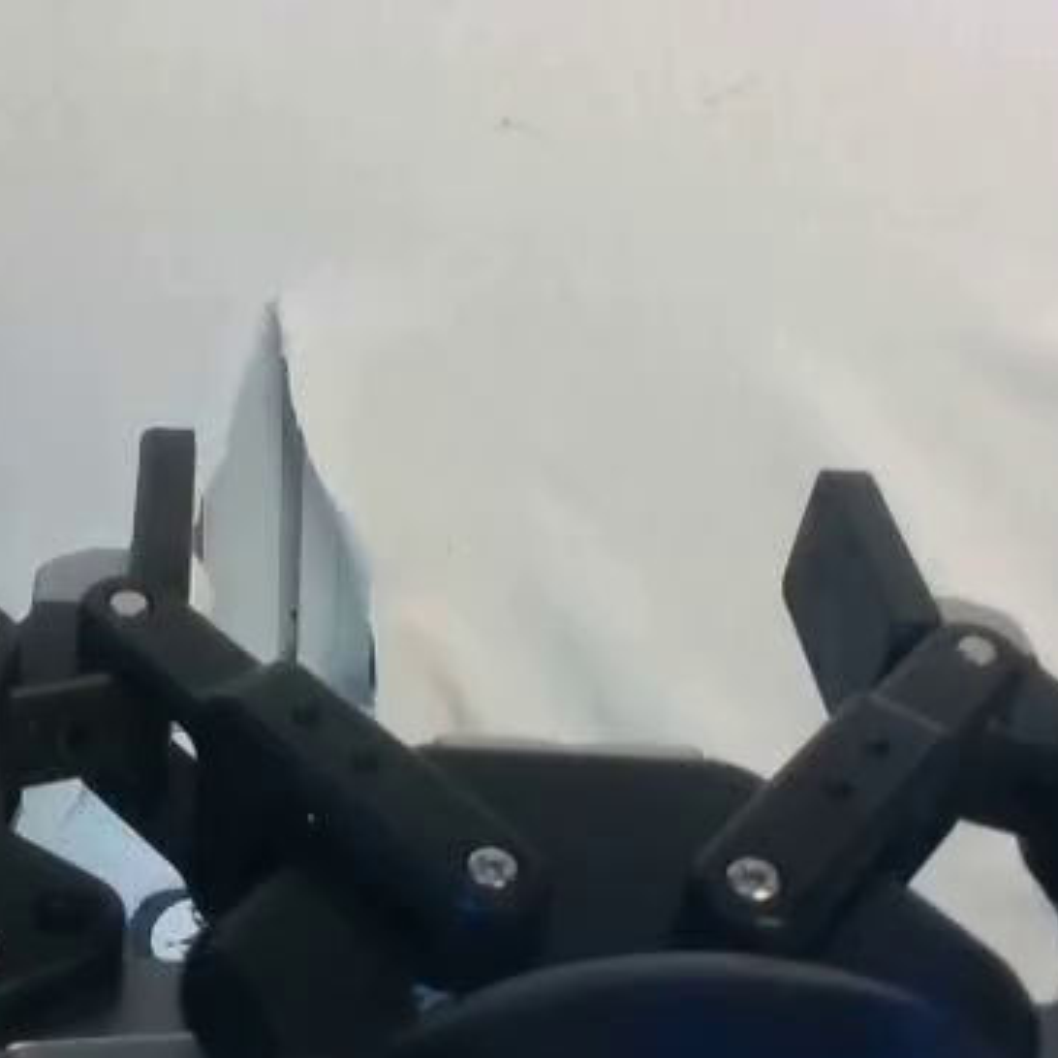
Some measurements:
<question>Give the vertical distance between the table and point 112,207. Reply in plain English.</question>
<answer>Its height is 0.0 inches.</answer>
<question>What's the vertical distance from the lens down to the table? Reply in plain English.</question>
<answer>The camera is at 24.0 inches.</answer>
